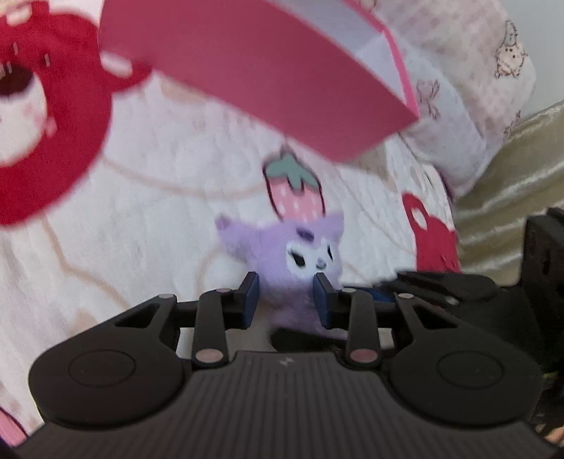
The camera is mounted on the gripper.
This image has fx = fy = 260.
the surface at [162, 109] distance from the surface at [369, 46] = 30 cm.
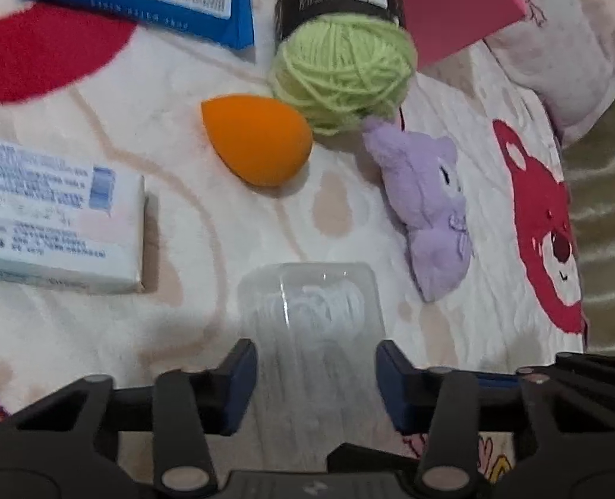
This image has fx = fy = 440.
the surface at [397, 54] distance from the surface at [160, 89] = 11 cm.
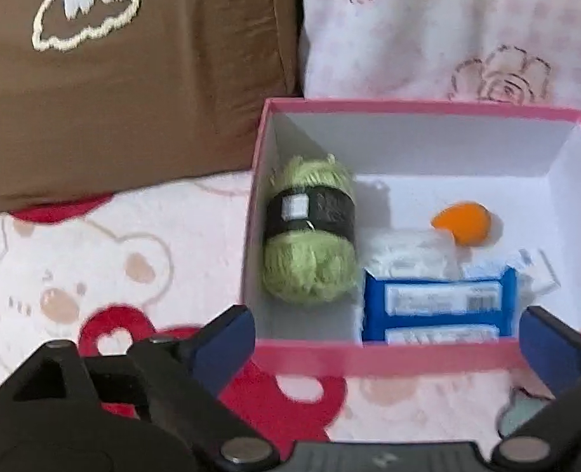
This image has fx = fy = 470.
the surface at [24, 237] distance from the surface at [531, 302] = 52 cm.
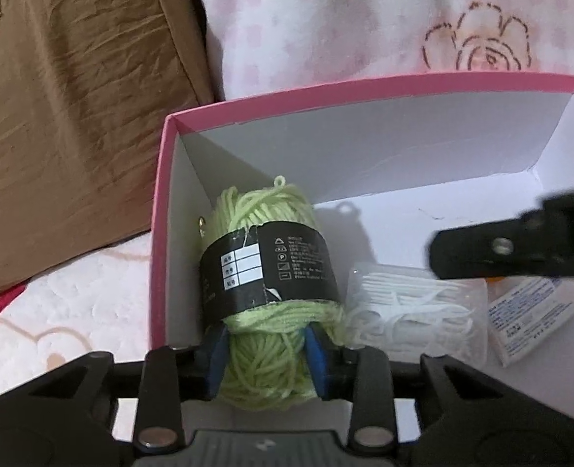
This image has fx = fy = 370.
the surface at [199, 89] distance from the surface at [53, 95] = 10 cm.
